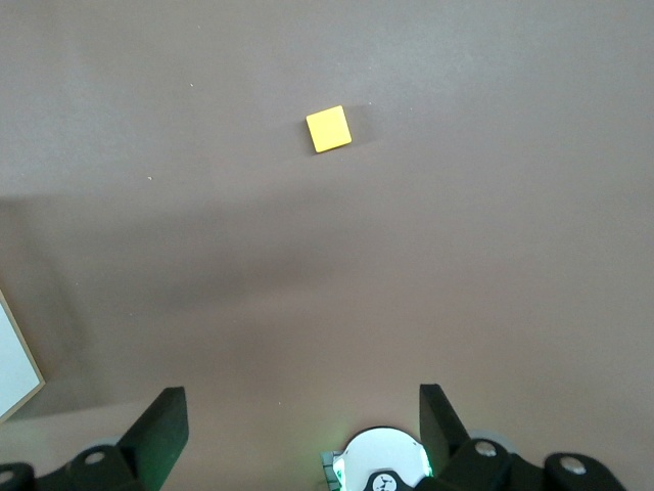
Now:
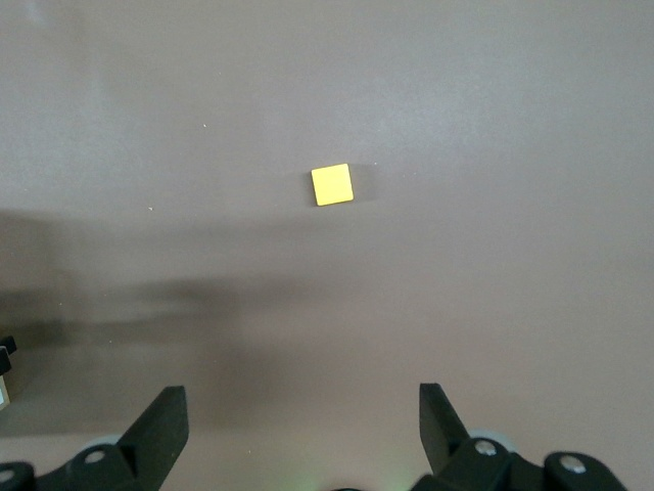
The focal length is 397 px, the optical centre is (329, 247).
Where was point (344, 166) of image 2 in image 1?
[339, 108]
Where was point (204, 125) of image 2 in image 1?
[191, 84]
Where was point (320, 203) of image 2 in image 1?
[318, 149]
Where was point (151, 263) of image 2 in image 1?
[158, 233]
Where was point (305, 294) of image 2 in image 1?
[314, 245]
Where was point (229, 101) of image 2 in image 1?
[213, 56]
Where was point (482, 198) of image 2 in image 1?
[482, 126]
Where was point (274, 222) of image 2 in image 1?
[275, 176]
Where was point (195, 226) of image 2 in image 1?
[196, 190]
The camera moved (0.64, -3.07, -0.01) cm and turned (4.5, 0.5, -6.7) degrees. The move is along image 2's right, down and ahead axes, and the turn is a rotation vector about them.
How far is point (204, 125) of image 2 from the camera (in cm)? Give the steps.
In image 1: (191, 84)
Lens distortion: small
Corrected for the turn = (191, 84) rotated by (-4.5, -0.5, 6.7) degrees = (209, 104)
Parallax in y = 104 - 125 = -21 px
Pixels from centre = 104 - 247 = -143 px
Depth = (focal length · move down - pixels from centre · move ahead) / parallax = (397 · (-3.07) - (-143) · (-0.01)) / (-21) = (-1218.79 - 1.43) / (-21) = -1220.22 / (-21) = 58.1 cm
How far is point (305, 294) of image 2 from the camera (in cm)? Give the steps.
In image 1: (314, 245)
Lens distortion: small
Corrected for the turn = (314, 245) rotated by (-4.5, -0.5, 6.7) degrees = (309, 274)
Parallax in y = 274 - 294 = -20 px
Pixels from centre = 274 - 247 = 27 px
Depth = (focal length · move down - pixels from centre · move ahead) / parallax = (397 · (-3.07) - 27 · (-0.01)) / (-20) = (-1218.79 - (-0.27)) / (-20) = -1218.52 / (-20) = 60.9 cm
